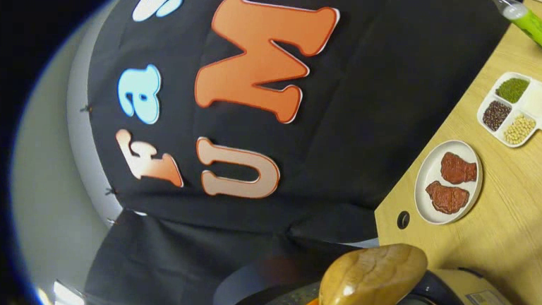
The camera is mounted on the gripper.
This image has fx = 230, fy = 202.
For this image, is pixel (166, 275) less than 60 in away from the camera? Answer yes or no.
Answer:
Yes.
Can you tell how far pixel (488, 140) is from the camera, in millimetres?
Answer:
310 mm.
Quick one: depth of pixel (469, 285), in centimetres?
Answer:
14.5 cm.
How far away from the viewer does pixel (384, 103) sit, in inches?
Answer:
21.1 in.
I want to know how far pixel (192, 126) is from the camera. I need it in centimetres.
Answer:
70.7 cm.
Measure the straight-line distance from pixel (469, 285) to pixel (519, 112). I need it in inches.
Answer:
14.4 in.
